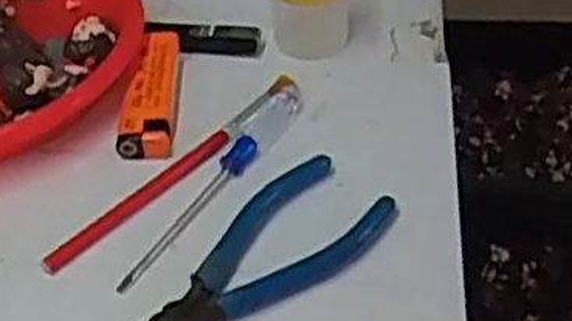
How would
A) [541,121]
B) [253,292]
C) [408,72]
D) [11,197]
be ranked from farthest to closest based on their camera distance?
[541,121] → [408,72] → [11,197] → [253,292]

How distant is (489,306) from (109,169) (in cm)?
60.8

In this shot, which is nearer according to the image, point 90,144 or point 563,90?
point 90,144

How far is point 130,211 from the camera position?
407mm

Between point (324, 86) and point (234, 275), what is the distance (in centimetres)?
11.7

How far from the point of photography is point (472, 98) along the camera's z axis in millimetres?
1166

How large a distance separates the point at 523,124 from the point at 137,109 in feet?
2.559

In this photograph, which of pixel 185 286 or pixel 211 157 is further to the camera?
pixel 211 157

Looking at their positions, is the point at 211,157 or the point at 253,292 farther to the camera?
the point at 211,157

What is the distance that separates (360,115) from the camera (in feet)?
1.474

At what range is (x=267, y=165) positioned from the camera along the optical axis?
42.9 cm

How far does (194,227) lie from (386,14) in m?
0.173

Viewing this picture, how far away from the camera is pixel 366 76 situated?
468 millimetres

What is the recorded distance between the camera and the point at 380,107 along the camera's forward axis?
45.0 centimetres

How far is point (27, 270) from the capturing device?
38.7 centimetres

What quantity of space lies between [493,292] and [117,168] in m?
0.621

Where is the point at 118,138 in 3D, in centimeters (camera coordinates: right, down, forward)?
(-7.2, -0.9, 42.7)

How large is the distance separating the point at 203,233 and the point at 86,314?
0.058 meters

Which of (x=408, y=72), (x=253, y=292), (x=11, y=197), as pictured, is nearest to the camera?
(x=253, y=292)

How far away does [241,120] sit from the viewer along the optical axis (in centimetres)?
44.0

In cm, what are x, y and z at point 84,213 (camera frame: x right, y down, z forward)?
(-8.4, 2.2, 41.2)

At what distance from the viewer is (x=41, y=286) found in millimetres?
381

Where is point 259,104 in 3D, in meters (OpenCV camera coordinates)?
(-0.012, -0.025, 0.445)
